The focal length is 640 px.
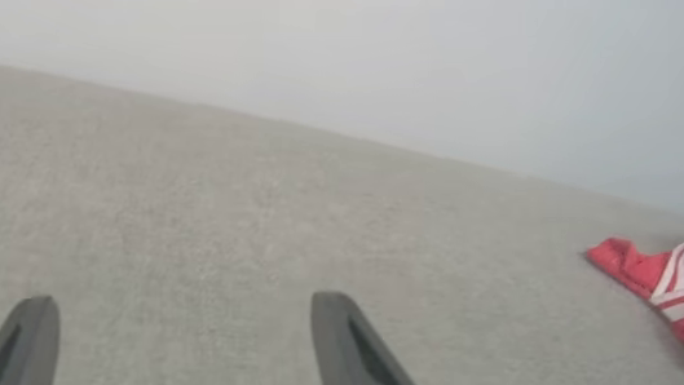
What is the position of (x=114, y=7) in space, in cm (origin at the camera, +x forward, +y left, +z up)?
(57.1, 21.2, 17.6)

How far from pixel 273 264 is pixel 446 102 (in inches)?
17.31

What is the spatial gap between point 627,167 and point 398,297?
0.570 m

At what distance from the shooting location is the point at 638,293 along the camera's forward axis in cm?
39.6

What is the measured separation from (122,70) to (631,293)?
464 millimetres

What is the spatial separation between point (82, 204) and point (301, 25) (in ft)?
1.231

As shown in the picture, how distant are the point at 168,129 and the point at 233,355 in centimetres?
18.9

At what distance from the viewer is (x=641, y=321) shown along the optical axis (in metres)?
0.374

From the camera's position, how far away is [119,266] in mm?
271

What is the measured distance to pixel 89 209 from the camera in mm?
299

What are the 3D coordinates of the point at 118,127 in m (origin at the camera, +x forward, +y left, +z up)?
(0.375, 0.137, 0.041)

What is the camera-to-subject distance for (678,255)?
1.336 ft

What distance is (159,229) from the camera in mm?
303

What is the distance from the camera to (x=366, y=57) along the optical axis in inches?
25.90

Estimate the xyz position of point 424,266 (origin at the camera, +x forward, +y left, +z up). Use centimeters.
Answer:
(34.7, -4.1, -3.9)

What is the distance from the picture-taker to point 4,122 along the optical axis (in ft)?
1.133

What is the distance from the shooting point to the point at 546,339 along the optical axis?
331 mm
